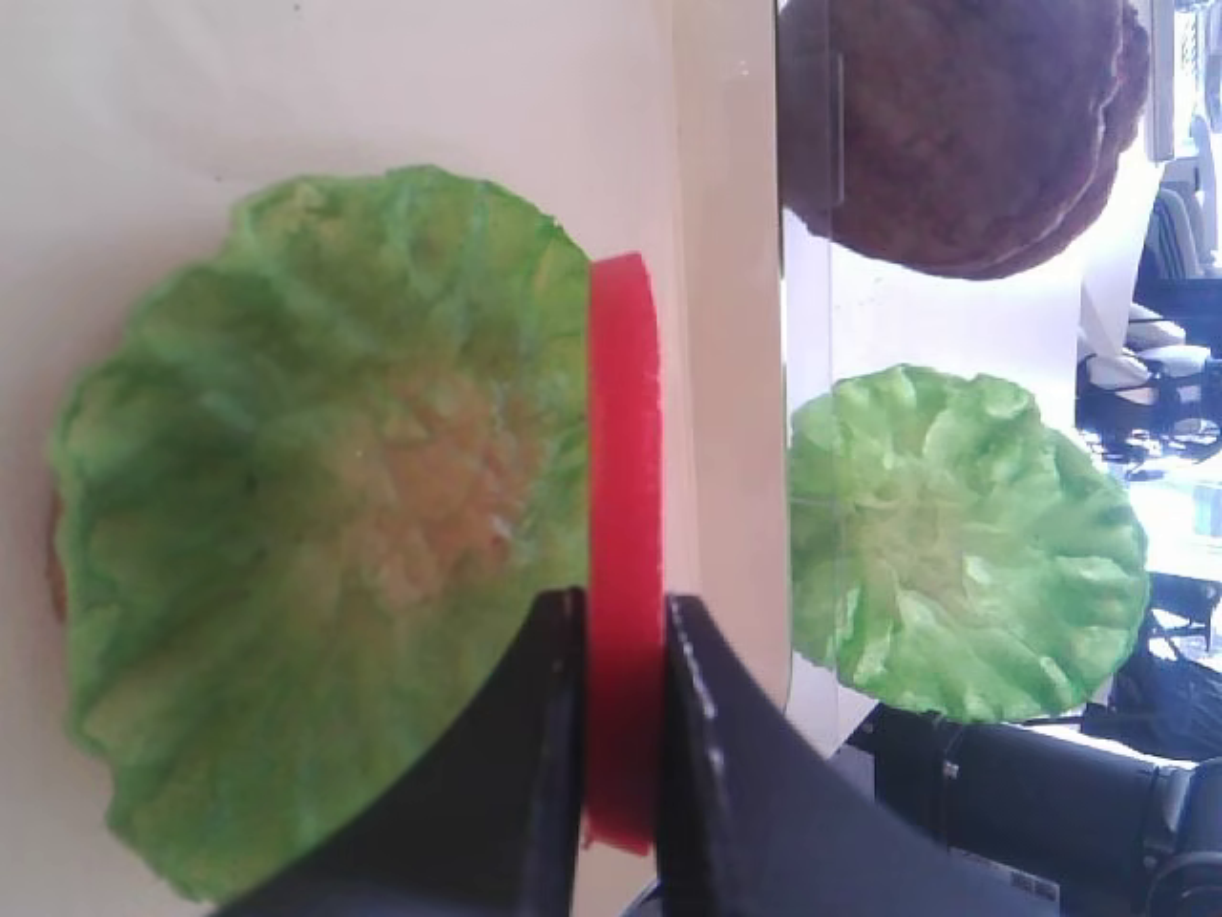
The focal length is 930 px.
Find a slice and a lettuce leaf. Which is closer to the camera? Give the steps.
Slice: at (625, 554), depth ~ 9.9 cm
Lettuce leaf: at (314, 516), depth ~ 14.4 cm
Depths: 9.9 < 14.4
Answer: slice
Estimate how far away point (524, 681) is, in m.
0.09
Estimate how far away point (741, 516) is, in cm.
26.5
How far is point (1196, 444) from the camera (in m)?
1.41
